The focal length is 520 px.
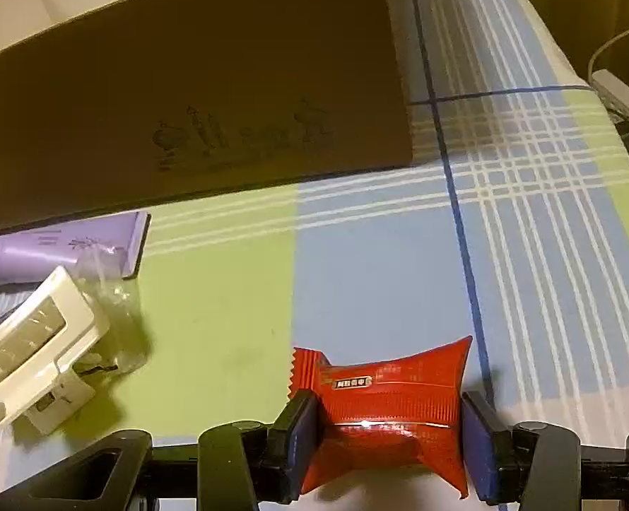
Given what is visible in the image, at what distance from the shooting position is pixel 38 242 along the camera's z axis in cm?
27.1

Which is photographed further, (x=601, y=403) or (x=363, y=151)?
(x=363, y=151)

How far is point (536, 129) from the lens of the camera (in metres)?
0.25

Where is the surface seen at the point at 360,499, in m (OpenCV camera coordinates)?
(0.014, 0.083, 0.168)

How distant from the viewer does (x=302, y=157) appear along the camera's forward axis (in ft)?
0.84

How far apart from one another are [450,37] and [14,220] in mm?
310

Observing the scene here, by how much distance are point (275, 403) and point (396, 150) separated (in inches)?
5.10

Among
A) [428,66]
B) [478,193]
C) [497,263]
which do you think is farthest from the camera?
[428,66]

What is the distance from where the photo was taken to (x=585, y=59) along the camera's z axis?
72.3 cm

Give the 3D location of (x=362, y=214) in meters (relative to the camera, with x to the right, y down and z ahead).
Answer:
(0.022, -0.019, 0.245)

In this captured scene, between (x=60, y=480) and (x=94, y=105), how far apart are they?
20.2cm

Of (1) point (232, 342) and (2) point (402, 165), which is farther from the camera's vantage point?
(2) point (402, 165)

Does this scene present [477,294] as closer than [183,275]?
Yes

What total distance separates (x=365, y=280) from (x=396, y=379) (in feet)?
0.29

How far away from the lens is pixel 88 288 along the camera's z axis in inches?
9.54

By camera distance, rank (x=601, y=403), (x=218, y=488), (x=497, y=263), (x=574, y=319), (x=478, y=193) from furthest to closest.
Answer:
(x=478, y=193), (x=497, y=263), (x=574, y=319), (x=601, y=403), (x=218, y=488)

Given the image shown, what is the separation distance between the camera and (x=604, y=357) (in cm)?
17.1

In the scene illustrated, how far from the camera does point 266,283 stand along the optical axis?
237mm

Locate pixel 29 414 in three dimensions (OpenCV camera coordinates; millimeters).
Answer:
(-130, 68, 204)

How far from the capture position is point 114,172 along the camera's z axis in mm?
272

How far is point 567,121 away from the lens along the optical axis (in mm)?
248

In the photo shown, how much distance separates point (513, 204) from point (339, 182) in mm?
86

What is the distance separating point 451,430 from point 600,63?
79.2 cm
